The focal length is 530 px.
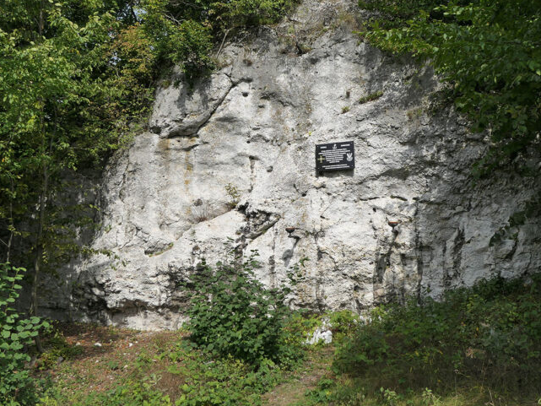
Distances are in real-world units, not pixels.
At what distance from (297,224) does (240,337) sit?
10.3 feet

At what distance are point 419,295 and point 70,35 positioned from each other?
7.66 m

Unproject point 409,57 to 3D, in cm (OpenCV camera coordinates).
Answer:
(286, -299, 1087)

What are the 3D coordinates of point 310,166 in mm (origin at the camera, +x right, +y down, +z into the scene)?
(816, -754, 10959)

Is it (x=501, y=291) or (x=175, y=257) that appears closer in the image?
(x=501, y=291)

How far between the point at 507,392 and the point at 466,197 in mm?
4575

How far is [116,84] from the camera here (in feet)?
39.3

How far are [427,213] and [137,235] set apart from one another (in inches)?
233

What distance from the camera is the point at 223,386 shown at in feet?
24.9

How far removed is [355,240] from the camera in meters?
10.2

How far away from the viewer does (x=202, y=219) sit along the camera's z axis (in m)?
11.2

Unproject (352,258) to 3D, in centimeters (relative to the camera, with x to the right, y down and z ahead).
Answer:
(154, 105, 1009)

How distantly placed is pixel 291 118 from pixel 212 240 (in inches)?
122

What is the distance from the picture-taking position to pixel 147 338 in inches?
398

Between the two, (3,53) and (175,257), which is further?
(175,257)

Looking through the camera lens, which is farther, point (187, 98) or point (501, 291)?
point (187, 98)

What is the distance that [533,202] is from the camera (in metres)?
8.68

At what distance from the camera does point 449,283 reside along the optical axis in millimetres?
9407

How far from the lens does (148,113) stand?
1220cm

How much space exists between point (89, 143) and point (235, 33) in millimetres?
4120

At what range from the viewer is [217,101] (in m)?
11.8
